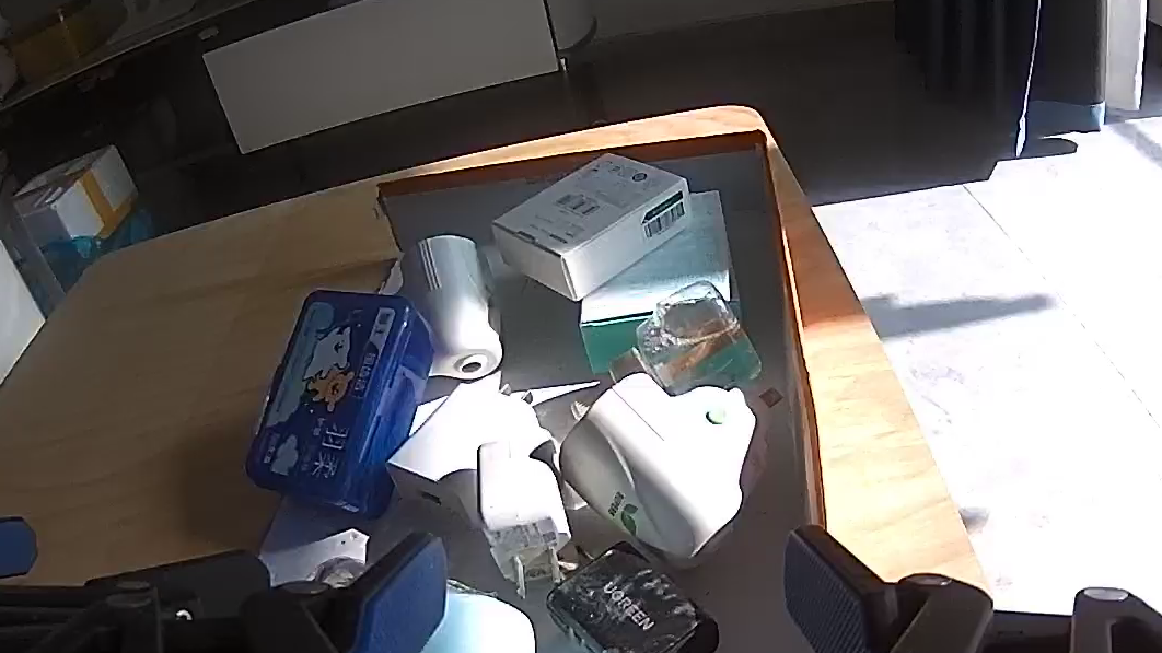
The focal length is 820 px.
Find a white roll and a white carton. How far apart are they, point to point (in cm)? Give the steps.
White roll: at (451, 301), depth ≈ 35.6 cm
White carton: at (593, 218), depth ≈ 36.3 cm
Gap in the image plane ≈ 7.3 cm
Depth gap = 36.3 - 35.6 = 0.7 cm
Total distance = √(gap in the image plane² + depth gap²) = √(7.3² + 0.7²) = 7.3 cm
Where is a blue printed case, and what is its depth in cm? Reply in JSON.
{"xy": [341, 399], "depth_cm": 32.1}
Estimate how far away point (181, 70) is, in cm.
153.1
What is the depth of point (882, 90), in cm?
144.3
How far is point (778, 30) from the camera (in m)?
1.664
